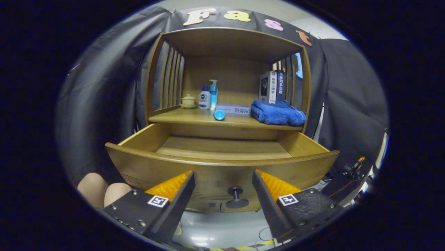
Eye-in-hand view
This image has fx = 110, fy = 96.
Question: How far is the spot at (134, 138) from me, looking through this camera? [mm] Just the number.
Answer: 214

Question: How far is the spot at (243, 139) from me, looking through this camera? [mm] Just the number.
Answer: 488

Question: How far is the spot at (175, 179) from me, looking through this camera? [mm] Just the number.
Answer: 111

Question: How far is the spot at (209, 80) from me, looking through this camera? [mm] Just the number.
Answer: 567

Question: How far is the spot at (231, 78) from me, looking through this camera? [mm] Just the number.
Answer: 604

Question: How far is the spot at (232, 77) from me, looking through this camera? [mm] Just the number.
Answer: 601

